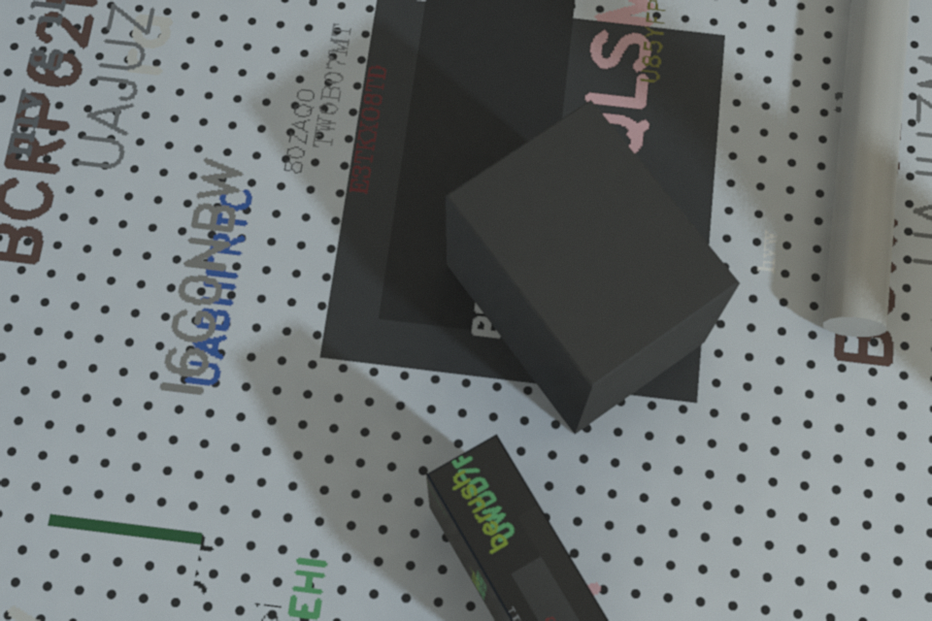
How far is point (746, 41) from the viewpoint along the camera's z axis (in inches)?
24.49

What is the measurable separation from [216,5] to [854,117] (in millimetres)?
279

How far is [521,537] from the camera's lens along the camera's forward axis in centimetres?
48.5

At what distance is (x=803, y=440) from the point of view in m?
0.569

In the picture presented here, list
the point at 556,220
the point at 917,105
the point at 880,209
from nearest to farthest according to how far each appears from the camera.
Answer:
the point at 556,220 < the point at 880,209 < the point at 917,105

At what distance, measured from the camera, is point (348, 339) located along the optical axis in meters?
0.580

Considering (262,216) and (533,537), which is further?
(262,216)

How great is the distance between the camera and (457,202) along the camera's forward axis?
515 millimetres

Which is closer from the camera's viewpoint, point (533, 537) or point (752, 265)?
point (533, 537)

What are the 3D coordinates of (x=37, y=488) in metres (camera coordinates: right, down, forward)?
(-0.169, 0.070, 0.561)

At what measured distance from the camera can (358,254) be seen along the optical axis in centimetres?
59.1

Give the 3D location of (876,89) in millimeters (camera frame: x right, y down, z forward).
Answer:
(169, -91, 587)

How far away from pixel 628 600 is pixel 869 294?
0.502 feet

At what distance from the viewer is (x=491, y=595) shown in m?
0.497

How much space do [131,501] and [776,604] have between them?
0.255 meters

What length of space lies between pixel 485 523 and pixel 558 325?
74 millimetres

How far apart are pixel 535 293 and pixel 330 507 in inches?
5.00

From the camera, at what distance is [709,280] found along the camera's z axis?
507 millimetres

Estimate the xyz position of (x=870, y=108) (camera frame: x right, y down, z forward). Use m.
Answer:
(0.166, -0.083, 0.585)

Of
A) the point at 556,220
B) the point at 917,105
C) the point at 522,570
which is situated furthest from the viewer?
the point at 917,105

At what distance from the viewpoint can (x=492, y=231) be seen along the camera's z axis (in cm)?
51.2

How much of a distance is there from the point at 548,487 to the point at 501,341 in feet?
0.207

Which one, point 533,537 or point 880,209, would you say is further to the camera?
point 880,209
